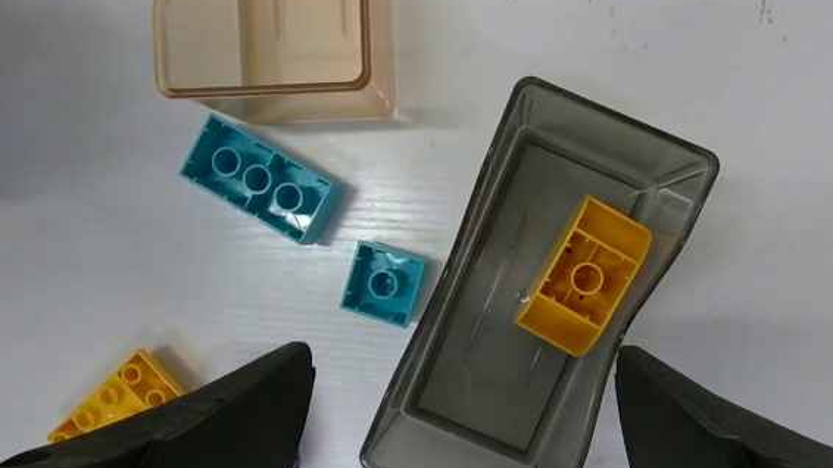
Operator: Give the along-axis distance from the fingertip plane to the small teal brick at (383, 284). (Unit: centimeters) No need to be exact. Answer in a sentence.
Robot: Projected onto the approach axis, the distance from the fingertips to the small teal brick at (383, 284) comes to 9 cm.
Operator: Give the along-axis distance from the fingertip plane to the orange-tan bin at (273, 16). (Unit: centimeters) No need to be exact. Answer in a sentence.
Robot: Projected onto the approach axis, the distance from the fingertips to the orange-tan bin at (273, 16) comes to 19 cm.
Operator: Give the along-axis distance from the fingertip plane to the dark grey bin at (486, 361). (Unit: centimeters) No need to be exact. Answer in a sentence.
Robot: Projected onto the approach axis, the distance from the fingertips to the dark grey bin at (486, 361) comes to 7 cm.
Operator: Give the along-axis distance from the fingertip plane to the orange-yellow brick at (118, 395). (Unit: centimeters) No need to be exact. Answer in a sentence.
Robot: Projected onto the approach axis, the distance from the fingertips to the orange-yellow brick at (118, 395) comes to 5 cm.
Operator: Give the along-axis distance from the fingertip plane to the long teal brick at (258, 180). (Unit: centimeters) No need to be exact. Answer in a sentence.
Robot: Projected onto the approach axis, the distance from the fingertips to the long teal brick at (258, 180) comes to 12 cm.
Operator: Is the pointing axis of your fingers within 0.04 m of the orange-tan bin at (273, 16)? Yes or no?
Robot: No.
